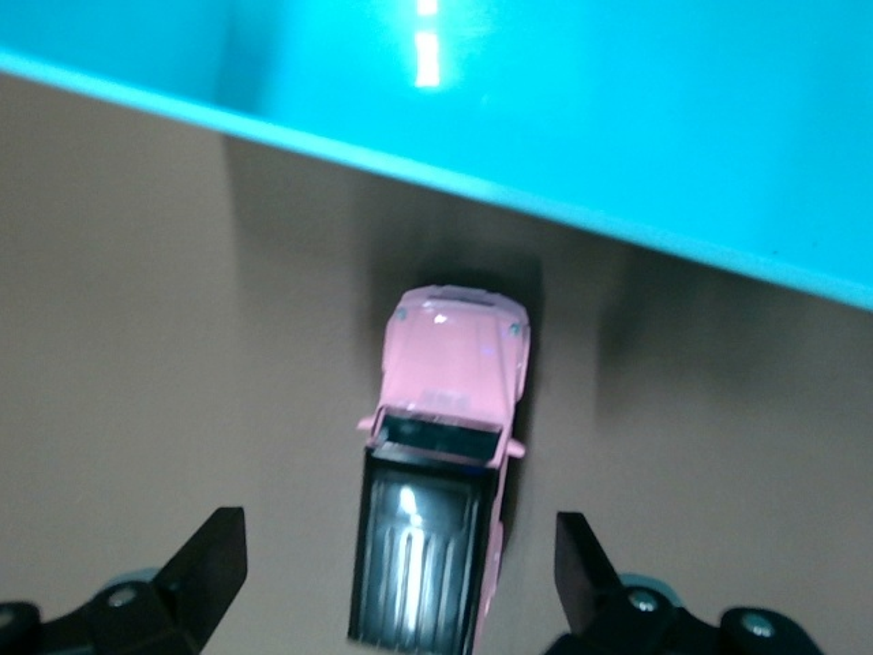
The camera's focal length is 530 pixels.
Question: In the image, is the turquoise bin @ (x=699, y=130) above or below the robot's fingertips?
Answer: above

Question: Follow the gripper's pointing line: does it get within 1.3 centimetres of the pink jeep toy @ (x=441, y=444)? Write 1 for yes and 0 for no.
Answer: 0

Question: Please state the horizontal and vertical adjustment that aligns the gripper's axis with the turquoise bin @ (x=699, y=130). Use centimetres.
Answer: 10.3 centimetres right / 12.7 centimetres up

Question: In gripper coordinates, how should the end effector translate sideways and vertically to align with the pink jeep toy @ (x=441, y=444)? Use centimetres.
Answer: 1.1 centimetres right / 2.1 centimetres up

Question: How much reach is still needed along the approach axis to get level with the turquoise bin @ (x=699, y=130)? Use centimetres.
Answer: 3.6 centimetres

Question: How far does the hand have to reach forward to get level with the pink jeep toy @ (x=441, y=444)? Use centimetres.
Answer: 1.1 centimetres

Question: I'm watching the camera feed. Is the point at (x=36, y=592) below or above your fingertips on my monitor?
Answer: below

